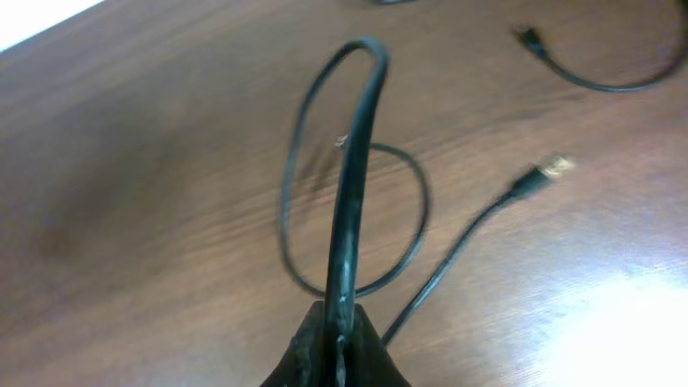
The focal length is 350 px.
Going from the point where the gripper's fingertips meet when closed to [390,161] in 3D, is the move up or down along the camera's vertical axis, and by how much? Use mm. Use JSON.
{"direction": "up", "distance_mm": 69}

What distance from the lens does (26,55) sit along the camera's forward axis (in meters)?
0.535

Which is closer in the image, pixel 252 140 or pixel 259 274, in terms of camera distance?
pixel 259 274

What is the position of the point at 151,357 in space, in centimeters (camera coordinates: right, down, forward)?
(-21.8, 19.0, 39.7)

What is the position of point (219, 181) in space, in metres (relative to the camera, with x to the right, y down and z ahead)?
(-0.148, -0.014, 0.427)

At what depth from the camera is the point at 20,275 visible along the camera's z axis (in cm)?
45.1

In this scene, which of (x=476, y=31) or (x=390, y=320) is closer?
(x=390, y=320)

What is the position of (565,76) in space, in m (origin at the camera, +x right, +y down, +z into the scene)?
(0.245, -0.126, 0.376)

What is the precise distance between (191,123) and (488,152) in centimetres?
36.4

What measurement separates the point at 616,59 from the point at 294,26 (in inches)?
14.71

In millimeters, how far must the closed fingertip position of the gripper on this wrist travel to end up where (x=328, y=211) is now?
300

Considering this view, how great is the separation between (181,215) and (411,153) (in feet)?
0.939

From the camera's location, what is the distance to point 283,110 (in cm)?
43.1

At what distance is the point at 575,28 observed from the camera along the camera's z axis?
0.385m

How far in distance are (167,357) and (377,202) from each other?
0.974ft

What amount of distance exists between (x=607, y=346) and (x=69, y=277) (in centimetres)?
60.3

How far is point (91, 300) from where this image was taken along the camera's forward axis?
42.5 cm

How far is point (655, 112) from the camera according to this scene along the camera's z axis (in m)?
0.352

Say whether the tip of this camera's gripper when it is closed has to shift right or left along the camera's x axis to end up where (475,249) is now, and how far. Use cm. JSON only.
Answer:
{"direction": "right", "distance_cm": 13.8}

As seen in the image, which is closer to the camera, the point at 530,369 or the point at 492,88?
the point at 530,369

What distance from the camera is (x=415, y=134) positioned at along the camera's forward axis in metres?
0.394

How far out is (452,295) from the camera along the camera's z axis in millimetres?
352

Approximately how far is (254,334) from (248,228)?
118 millimetres

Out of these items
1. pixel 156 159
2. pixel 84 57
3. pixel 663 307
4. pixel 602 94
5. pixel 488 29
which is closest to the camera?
pixel 663 307

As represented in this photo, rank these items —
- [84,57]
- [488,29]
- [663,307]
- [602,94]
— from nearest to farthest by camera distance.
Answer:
[663,307]
[602,94]
[488,29]
[84,57]

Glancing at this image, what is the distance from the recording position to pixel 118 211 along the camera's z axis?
1.459 ft

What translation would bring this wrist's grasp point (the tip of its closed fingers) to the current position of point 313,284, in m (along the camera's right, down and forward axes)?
(-0.030, 0.065, 0.286)
